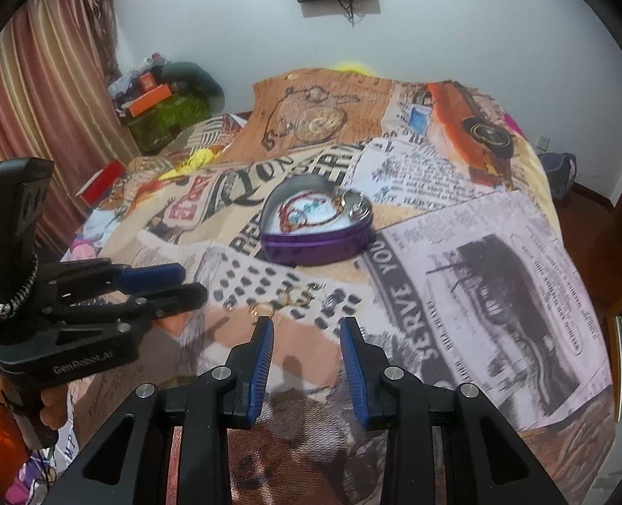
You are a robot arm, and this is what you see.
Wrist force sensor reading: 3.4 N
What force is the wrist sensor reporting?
The wrist sensor is reporting a force of 3.4 N.
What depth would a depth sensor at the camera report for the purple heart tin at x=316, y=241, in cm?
20.3 cm
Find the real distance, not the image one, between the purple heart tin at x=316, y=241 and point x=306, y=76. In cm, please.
62.6 cm
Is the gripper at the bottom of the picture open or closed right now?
It's open
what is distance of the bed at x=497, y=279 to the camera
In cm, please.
17.0 cm
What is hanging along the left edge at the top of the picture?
A striped curtain
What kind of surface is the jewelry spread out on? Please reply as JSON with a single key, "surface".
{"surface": "patterned fabric cover with newspaper-style prints"}
